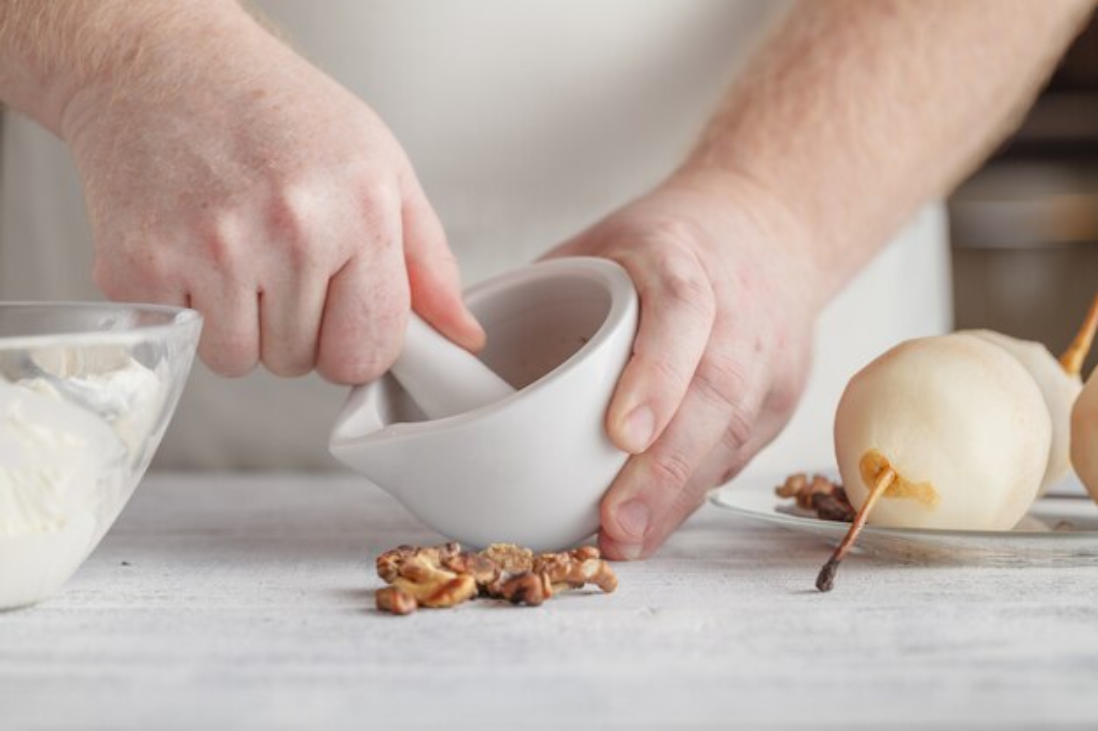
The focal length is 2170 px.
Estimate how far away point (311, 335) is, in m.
0.705
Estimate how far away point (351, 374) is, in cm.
70.7
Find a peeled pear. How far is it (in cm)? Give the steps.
Position in the image: (941, 439)
Opposite edges: (816, 577), (1035, 381)
Size in pixels = √((1035 - 816)² + (577 - 381)²) = 294 px
True size ≈ 9.0 cm
Depth = focal length · true size / size in pixels = 2170 · 9.0 / 294 = 66.4 cm
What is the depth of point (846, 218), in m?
0.897
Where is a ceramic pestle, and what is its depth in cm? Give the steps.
Position in the image: (444, 374)
Opposite edges: (404, 347), (491, 402)
Size in pixels = √((491 - 404)² + (402 - 347)²) = 103 px
True size ≈ 3.3 cm
Depth = focal length · true size / size in pixels = 2170 · 3.3 / 103 = 69.5 cm
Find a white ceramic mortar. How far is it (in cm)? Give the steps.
Position in the image: (523, 430)
Opposite edges: (421, 518), (628, 279)
Size in pixels = √((628 - 421)² + (518 - 279)²) = 316 px
True size ≈ 9.7 cm
Depth = focal length · true size / size in pixels = 2170 · 9.7 / 316 = 66.6 cm
